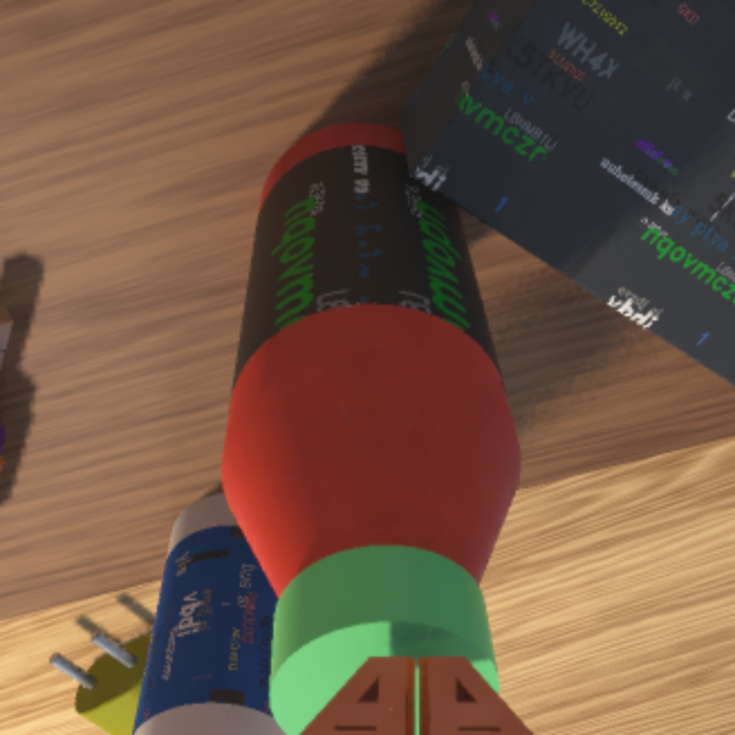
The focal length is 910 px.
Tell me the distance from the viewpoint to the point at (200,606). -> 247 millimetres.
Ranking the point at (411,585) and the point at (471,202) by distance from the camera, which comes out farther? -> The point at (471,202).
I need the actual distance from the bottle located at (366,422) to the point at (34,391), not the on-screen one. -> 161 millimetres.
